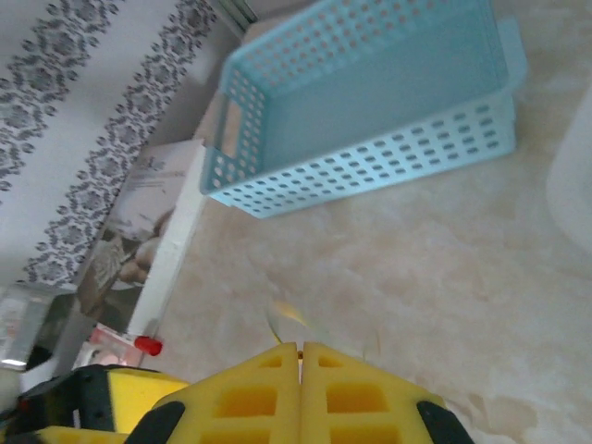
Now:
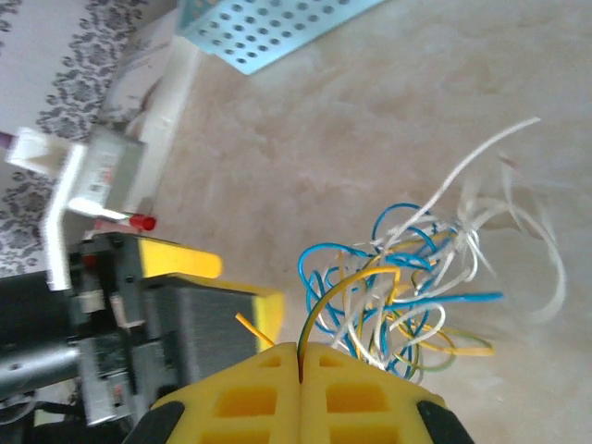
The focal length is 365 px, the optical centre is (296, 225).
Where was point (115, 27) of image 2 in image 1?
[129, 142]
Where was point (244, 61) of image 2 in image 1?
[258, 211]
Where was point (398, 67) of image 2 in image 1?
[402, 252]
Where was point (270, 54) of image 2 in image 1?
[283, 208]
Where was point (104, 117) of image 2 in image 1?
[112, 228]
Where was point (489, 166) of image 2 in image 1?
[486, 371]
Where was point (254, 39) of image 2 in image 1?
[271, 199]
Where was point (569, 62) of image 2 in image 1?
[546, 290]
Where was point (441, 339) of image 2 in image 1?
out of view
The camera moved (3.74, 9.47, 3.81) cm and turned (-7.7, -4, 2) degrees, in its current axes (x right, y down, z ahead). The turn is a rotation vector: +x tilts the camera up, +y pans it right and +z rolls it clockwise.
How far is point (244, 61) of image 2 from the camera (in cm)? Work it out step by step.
Match in image 1: (258, 211)
Lens distortion: small
With the camera's turn undone = (258, 211) rotated by (7.7, 4, -2) degrees = (282, 162)
Parallax in y = 162 - 61 = 101 px
Pixels from centre = 162 - 225 = -63 px
Depth = (focal length × move down - pixels from centre × move ahead) / parallax = (365 × 9.47 - (-63) × 3.81) / 101 = (3456.55 - (-240.03)) / 101 = 3696.58 / 101 = 36.6 cm
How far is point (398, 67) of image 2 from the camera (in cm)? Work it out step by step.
Match in image 1: (402, 252)
Lens distortion: small
With the camera's turn undone = (402, 252) rotated by (7.7, 4, -2) degrees = (430, 199)
Parallax in y = 199 - 67 = 132 px
Pixels from centre = 199 - 225 = -26 px
Depth = (focal length × move down - pixels from centre × move ahead) / parallax = (365 × 9.47 - (-26) × 3.81) / 132 = (3456.55 - (-99.06)) / 132 = 3555.61 / 132 = 26.9 cm
